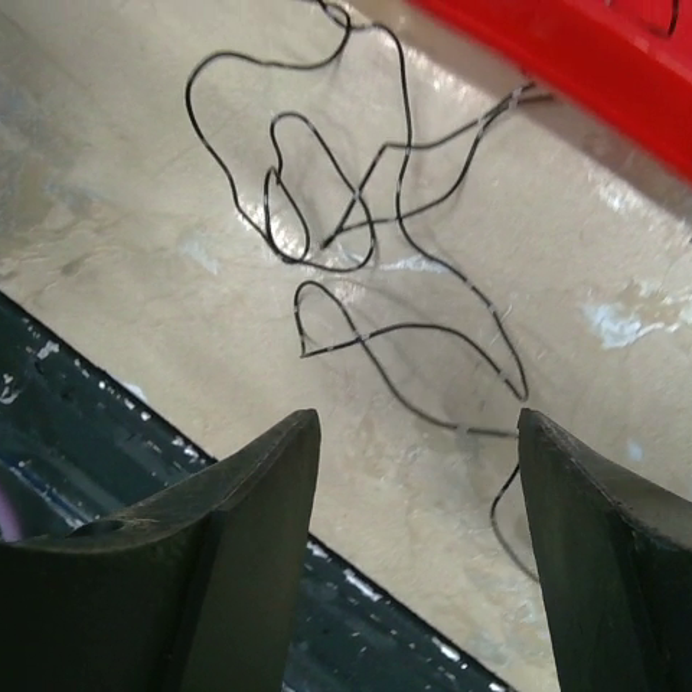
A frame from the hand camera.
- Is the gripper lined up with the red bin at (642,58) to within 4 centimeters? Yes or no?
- No
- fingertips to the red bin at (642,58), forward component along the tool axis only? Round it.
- 3 inches
